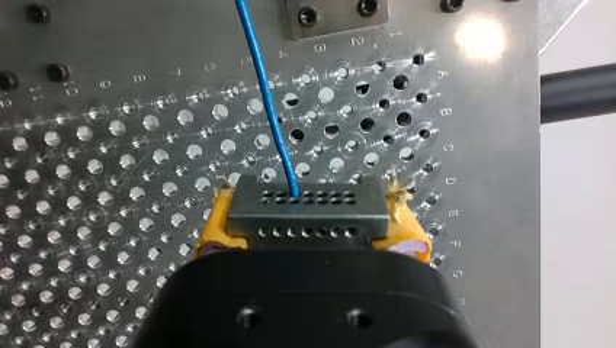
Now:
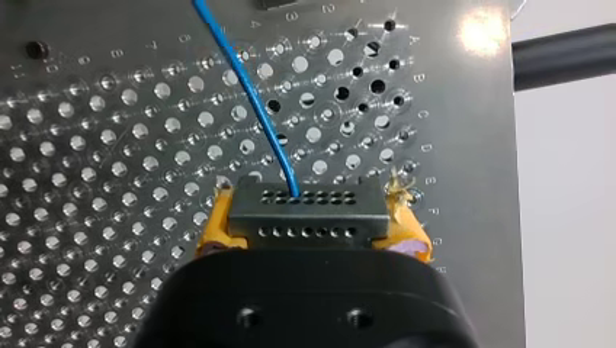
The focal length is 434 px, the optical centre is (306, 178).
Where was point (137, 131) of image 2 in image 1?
[157, 156]
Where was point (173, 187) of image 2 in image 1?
[192, 213]
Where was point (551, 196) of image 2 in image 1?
[568, 228]
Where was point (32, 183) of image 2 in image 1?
[46, 205]
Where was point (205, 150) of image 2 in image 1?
[226, 176]
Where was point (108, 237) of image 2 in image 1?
[122, 261]
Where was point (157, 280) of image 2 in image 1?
hidden
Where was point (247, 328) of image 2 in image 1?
on the gripper
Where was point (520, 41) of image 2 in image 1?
[545, 74]
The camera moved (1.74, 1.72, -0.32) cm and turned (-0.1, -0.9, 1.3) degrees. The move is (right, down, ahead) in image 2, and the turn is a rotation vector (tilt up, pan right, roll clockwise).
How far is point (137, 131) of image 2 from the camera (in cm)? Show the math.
Same point in image 1: (157, 156)
Lens distortion: small
Without the rotation = (157, 156) rotated by (0.1, 0.9, -1.3) degrees = (164, 159)
Disparity in y = 159 − 131 = 28 px
Pixels from centre = 159 − 178 = -19 px
Depth = (focal length × move down − pixels from centre × move ahead) ÷ disparity = (434 × 1.72 − (-19) × (-0.32)) ÷ 28 = (746.48 − 6.08) ÷ 28 = 740.4 ÷ 28 = 26.4 cm
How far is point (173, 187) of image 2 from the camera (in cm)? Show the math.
Same point in image 1: (192, 213)
Lens distortion: small
Without the rotation = (192, 213) rotated by (0.1, 0.9, -1.3) degrees = (200, 215)
Disparity in y = 215 − 187 = 28 px
Pixels from centre = 215 − 178 = 37 px
Depth = (focal length × move down − pixels from centre × move ahead) ÷ disparity = (434 × 1.72 − 37 × (-0.32)) ÷ 28 = (746.48 − (-11.84)) ÷ 28 = 758.32 ÷ 28 = 27.1 cm
